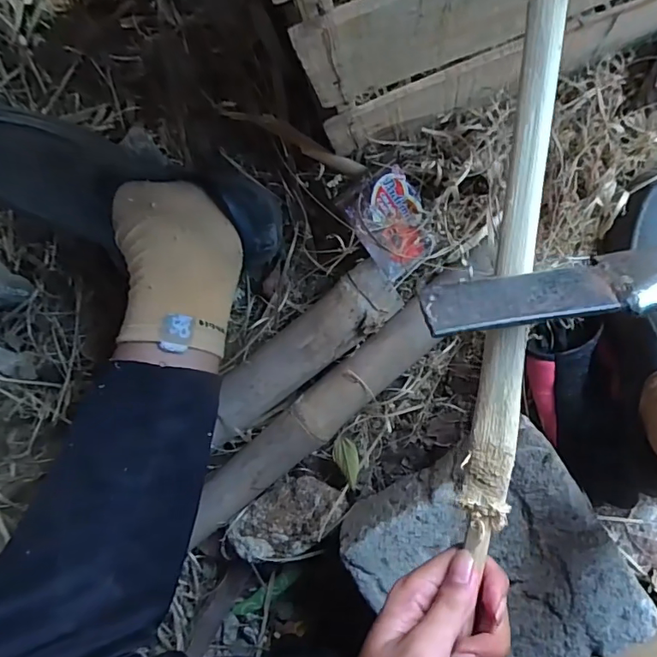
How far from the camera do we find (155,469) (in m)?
0.368

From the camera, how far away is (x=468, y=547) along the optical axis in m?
0.262

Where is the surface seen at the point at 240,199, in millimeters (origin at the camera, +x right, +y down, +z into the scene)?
(-73, -106, 439)

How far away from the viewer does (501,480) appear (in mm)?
256

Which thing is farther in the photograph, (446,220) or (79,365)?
(79,365)

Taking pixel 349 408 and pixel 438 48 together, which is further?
pixel 349 408

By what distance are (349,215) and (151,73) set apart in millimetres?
248

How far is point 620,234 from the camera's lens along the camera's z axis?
40.8 centimetres

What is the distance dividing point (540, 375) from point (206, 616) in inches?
16.22

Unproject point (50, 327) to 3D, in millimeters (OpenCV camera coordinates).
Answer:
(-274, 3, 514)

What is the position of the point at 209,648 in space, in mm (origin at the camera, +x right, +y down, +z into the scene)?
(-127, 346, 508)

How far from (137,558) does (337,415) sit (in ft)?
0.649

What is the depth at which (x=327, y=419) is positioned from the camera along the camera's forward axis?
44.9 centimetres

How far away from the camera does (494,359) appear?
10.29 inches

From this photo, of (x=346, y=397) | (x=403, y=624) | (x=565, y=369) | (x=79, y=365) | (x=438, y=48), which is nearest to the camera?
(x=403, y=624)

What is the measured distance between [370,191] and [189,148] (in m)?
0.194

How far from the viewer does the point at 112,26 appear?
51.1cm

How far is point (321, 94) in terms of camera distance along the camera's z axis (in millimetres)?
341

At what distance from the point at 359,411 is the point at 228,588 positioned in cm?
24.0

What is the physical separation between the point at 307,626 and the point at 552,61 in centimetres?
52.4

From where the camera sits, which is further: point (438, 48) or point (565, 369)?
point (565, 369)

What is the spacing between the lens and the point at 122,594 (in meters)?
0.349

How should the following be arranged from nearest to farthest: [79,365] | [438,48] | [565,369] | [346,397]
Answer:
1. [438,48]
2. [565,369]
3. [346,397]
4. [79,365]
